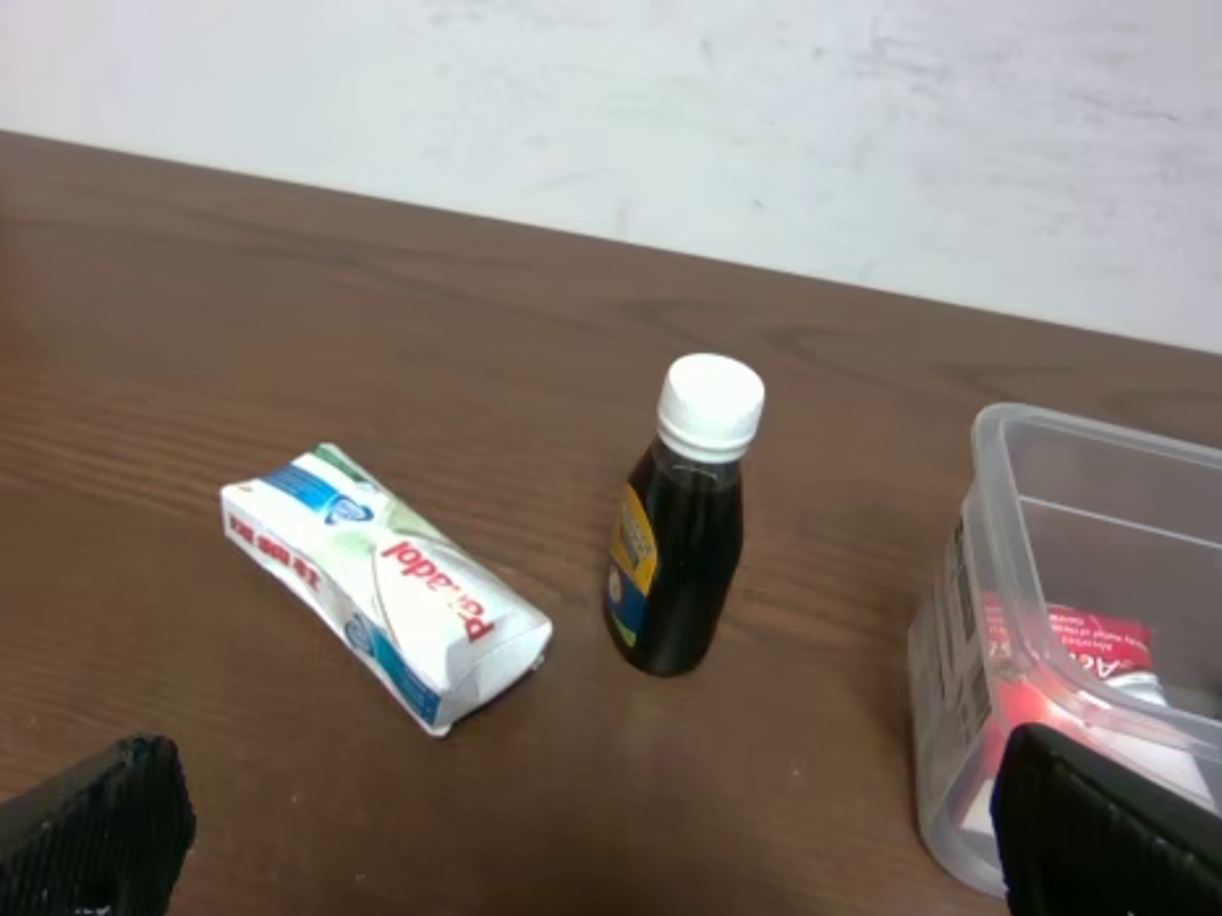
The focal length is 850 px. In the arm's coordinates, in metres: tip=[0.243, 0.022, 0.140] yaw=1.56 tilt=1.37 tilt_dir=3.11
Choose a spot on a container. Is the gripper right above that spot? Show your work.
Container: at (1184, 537)
Where the gripper would land: below the image
Offset right in the image ≈ 0.223 m
Offset up in the image ≈ 0.162 m
Image right, in the arm's axes = (cos(yaw), sin(yaw)) = (cos(1.56), sin(1.56)) = (0.011, 1.000)
Image up, in the arm's axes = (-sin(yaw), cos(yaw)) = (-1.000, 0.011)
Move = offset right × image right + offset up × image up = 0.223 × (0.011, 1.000) + 0.162 × (-1.000, 0.011) = (-0.160, 0.225) m
Goal = tip + move = (0.243, 0.022) + (-0.160, 0.225) = (0.083, 0.247) m
Length of the move = √((-0.160)² + 0.225²) = 0.276 m
Lined up (within 0.02 m)? 0.276 ≥ 0.02, so no
